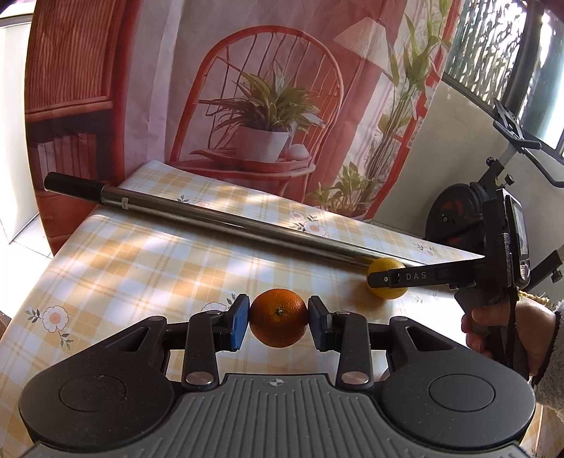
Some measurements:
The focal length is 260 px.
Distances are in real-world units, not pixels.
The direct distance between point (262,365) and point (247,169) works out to 50cm.
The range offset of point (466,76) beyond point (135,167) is 61cm.
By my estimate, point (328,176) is 83cm from the camera.
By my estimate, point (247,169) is 63cm from the camera.
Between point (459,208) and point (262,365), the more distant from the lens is point (459,208).
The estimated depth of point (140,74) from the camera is 36cm.
